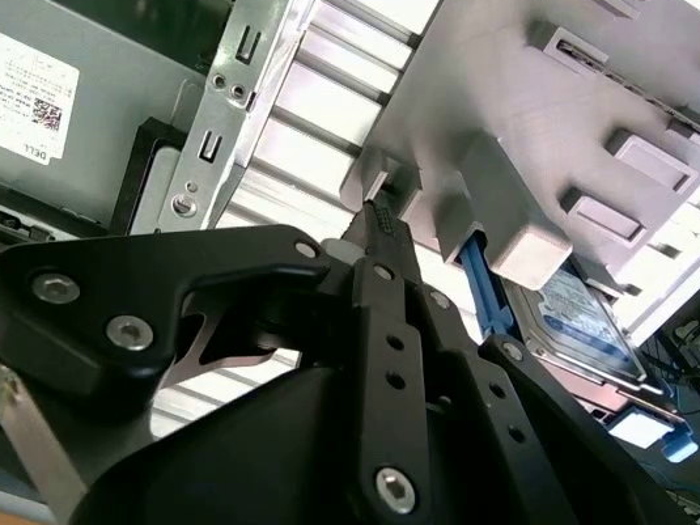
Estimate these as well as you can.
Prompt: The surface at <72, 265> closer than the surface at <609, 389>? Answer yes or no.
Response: Yes

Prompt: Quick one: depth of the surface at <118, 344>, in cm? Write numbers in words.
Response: Seven centimetres

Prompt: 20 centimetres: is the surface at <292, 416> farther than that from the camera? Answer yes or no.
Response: No

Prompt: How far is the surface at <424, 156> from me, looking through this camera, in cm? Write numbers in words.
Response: Thirty-five centimetres

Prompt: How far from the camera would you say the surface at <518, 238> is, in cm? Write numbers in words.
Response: Twenty-three centimetres

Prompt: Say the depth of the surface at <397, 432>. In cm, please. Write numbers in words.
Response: Seven centimetres

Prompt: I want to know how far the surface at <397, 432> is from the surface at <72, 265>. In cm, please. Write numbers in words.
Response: Six centimetres

